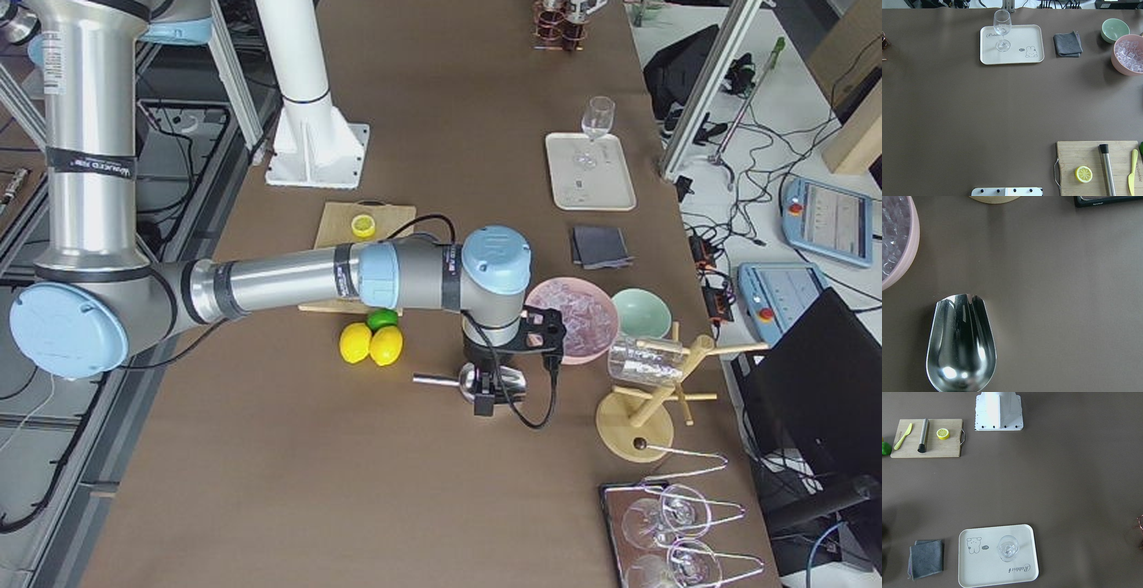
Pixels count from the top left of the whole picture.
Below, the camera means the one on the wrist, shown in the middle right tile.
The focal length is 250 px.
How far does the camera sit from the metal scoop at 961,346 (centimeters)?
~36.5cm
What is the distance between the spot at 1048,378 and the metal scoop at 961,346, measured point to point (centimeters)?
~14.4cm
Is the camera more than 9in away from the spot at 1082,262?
yes
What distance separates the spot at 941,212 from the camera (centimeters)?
~40.5cm
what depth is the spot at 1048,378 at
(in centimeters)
~38.3cm
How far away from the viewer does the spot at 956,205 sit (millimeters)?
~405mm
